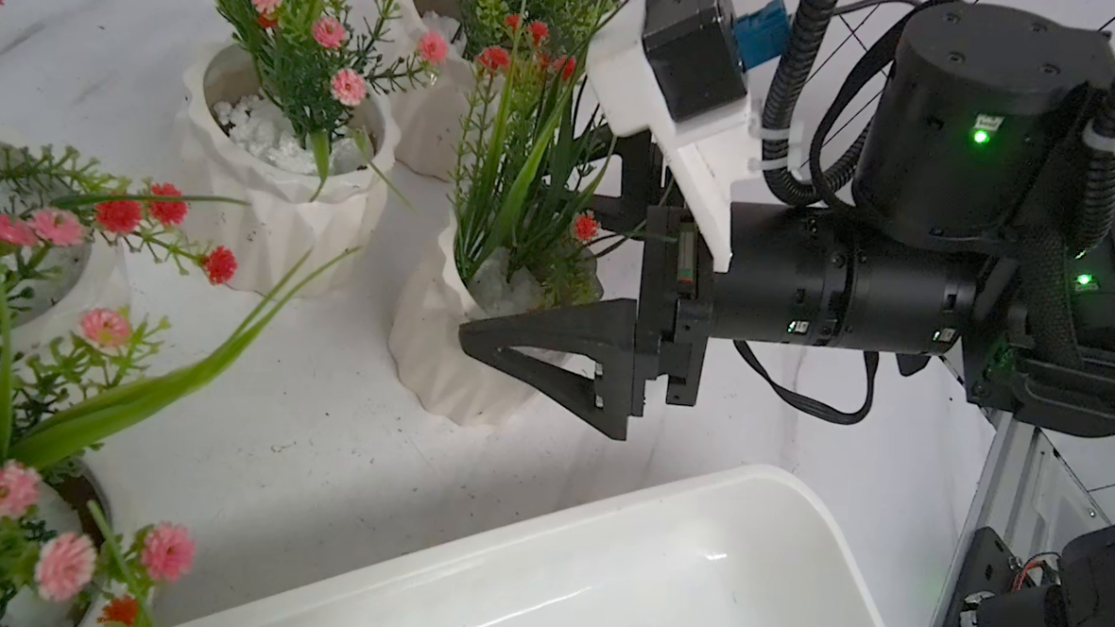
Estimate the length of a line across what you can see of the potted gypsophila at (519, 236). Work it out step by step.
Actual size ≈ 16.8 cm
Edge pixels: (459, 423), (574, 69)
Size in the image = √((574 − 459)² + (423 − 69)²) = 372 px
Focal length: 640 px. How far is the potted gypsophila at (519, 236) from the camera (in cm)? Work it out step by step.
Distance from the camera = focal length × actual size / size in the image = 640 × 16.8 / 372 = 28.9 cm
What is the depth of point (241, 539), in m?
0.263
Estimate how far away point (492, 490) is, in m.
0.329
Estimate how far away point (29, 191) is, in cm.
15.5
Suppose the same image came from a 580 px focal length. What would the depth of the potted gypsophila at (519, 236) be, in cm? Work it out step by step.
Distance from the camera = focal length × actual size / size in the image = 580 × 16.8 / 372 = 26.2 cm
